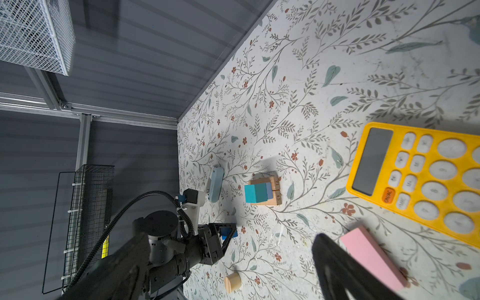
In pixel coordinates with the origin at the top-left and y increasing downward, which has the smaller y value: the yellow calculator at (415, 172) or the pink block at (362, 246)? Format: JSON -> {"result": "the yellow calculator"}
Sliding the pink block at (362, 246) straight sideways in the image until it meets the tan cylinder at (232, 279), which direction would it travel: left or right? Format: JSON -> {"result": "left"}
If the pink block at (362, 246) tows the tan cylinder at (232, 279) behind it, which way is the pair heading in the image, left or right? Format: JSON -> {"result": "right"}
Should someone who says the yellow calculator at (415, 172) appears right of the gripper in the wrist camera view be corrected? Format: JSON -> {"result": "no"}
